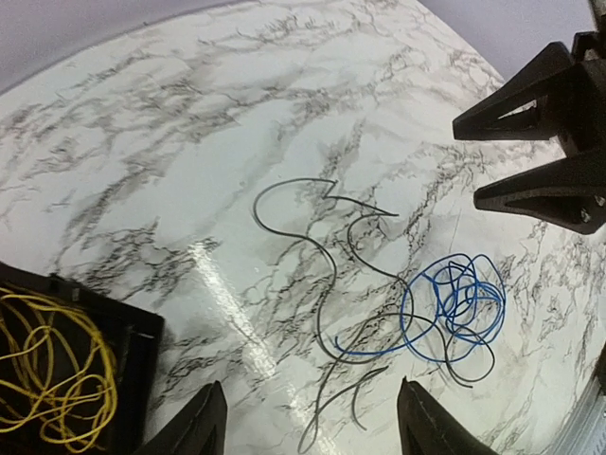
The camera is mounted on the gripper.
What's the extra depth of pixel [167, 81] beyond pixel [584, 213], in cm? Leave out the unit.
17.0
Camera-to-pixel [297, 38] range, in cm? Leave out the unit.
36.2
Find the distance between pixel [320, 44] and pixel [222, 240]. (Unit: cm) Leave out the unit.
29.1
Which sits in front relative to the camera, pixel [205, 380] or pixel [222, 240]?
pixel [205, 380]
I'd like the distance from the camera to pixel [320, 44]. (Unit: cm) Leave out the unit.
36.6
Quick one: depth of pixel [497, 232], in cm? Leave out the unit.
31.3
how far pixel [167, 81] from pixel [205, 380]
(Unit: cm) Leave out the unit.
29.2
